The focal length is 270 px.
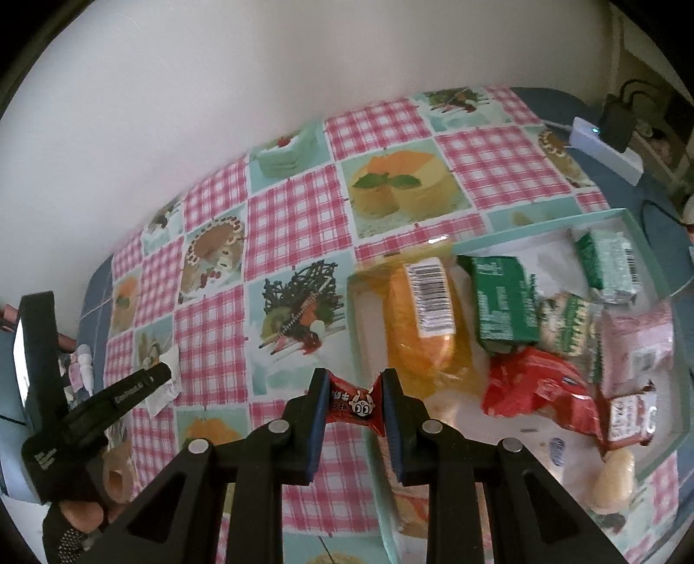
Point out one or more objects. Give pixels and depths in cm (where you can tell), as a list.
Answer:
- orange cake packet (425, 321): 15.4 cm
- red packet (542, 395): 10.6 cm
- white power strip (607, 148)
- small red candy (356, 404): 10.8 cm

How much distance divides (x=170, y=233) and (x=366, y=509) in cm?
44.9

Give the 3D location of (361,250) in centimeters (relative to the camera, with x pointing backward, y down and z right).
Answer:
(-24.1, -5.1, 0.9)

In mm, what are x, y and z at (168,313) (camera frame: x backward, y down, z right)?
(-299, 10, -246)

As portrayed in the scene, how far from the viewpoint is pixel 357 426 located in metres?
0.190

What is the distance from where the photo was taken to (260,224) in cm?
29.5

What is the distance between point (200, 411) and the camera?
236mm

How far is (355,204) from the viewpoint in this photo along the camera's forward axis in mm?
261

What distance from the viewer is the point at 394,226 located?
9.42 inches

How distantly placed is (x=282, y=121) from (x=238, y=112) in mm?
71

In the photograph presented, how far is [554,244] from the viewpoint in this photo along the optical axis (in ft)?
0.601

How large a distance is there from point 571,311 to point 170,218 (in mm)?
522

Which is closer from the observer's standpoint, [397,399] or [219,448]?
[219,448]

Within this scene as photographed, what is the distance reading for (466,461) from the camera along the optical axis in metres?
0.058

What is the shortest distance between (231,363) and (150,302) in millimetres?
216

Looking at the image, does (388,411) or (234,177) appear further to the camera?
(234,177)

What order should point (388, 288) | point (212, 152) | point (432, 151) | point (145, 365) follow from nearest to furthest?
point (388, 288) → point (432, 151) → point (145, 365) → point (212, 152)

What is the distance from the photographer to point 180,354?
0.271 m
